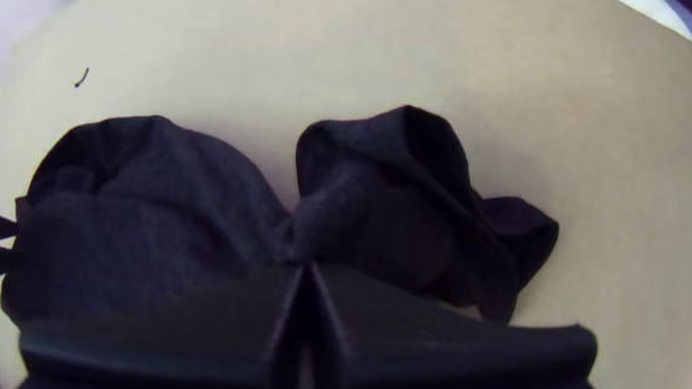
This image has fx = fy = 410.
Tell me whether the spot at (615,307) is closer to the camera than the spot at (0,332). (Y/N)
Y
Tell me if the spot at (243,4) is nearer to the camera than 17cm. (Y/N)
N
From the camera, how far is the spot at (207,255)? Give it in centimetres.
26.4cm
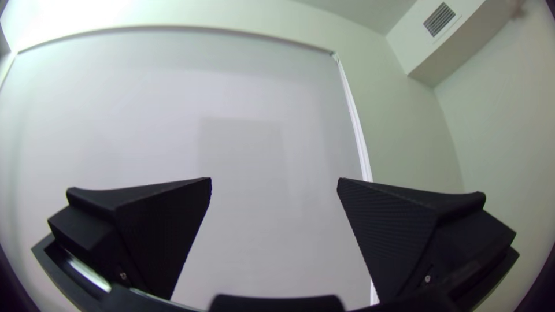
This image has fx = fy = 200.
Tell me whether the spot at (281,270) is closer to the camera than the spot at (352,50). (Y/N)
Y
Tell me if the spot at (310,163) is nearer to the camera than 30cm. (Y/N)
N
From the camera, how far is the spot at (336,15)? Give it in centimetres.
100.2cm
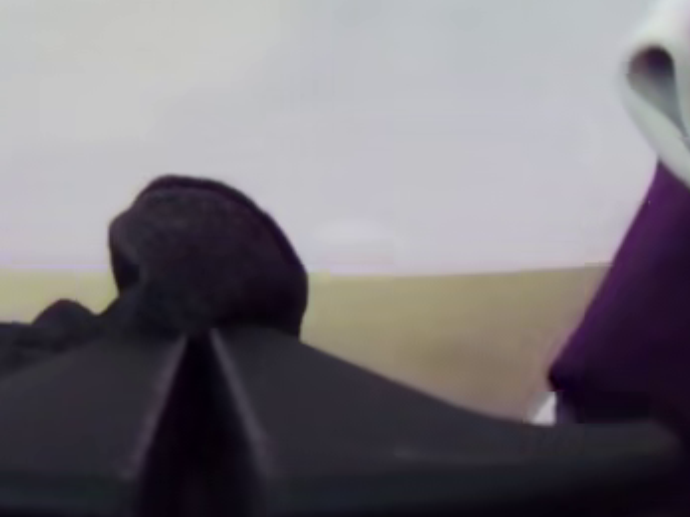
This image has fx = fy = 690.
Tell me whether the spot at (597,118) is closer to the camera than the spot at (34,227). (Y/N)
Y
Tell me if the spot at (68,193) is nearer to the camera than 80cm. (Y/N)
Y
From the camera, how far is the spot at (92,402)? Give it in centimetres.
5.9cm
